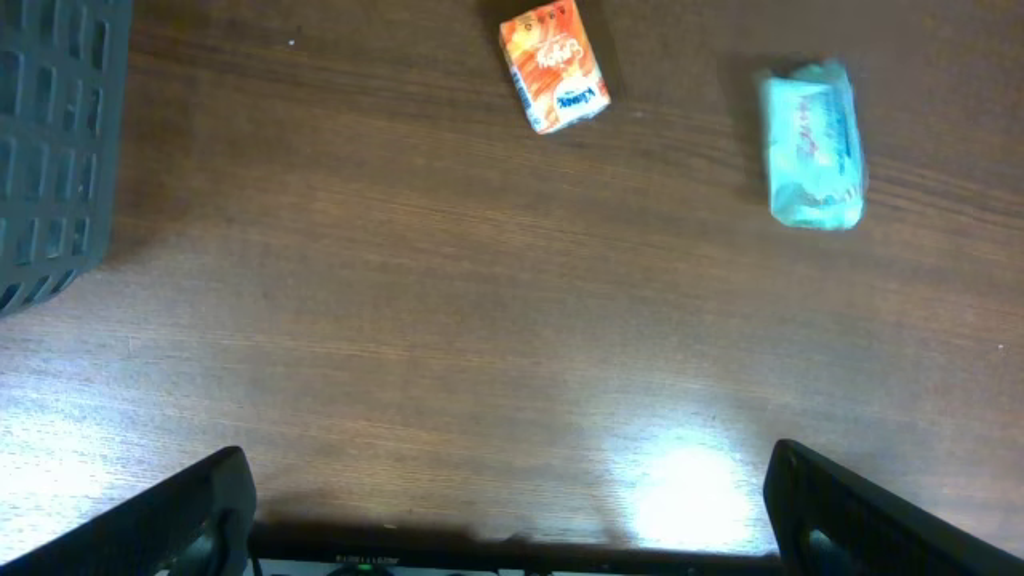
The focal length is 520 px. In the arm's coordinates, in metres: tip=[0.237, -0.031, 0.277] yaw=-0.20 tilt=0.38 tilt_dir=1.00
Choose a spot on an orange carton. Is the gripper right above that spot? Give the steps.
Orange carton: at (546, 45)
Spot straight below the gripper: (453, 295)
Offset right in the picture ≈ 0.059 m
Offset up in the picture ≈ 0.168 m
Picture right, in the arm's axes = (cos(yaw), sin(yaw)) = (cos(-0.20), sin(-0.20)) = (0.980, -0.199)
Picture up, in the arm's axes = (-sin(yaw), cos(yaw)) = (0.199, 0.980)
Move = offset right · picture right + offset up · picture up = 0.059 · (0.980, -0.199) + 0.168 · (0.199, 0.980) = (0.091, 0.153) m
New position = tip + move = (0.237, -0.031) + (0.091, 0.153) = (0.328, 0.122) m
Distance to move = √(0.091² + 0.153²) = 0.178 m
Lined up (within 0.02 m)? 0.178 ≥ 0.02, so no
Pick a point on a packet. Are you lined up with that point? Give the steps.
Packet: at (812, 136)
Spot straight below the gripper: (453, 295)
Offset right in the picture ≈ 0.253 m
Offset up in the picture ≈ 0.117 m
Picture right, in the arm's axes = (cos(yaw), sin(yaw)) = (cos(-0.20), sin(-0.20)) = (0.980, -0.199)
Picture up, in the arm's axes = (-sin(yaw), cos(yaw)) = (0.199, 0.980)
Move = offset right · picture right + offset up · picture up = 0.253 · (0.980, -0.199) + 0.117 · (0.199, 0.980) = (0.271, 0.064) m
New position = tip + move = (0.237, -0.031) + (0.271, 0.064) = (0.508, 0.033) m
Distance to move = √(0.271² + 0.064²) = 0.278 m
Lined up (within 0.02 m)? 0.278 ≥ 0.02, so no
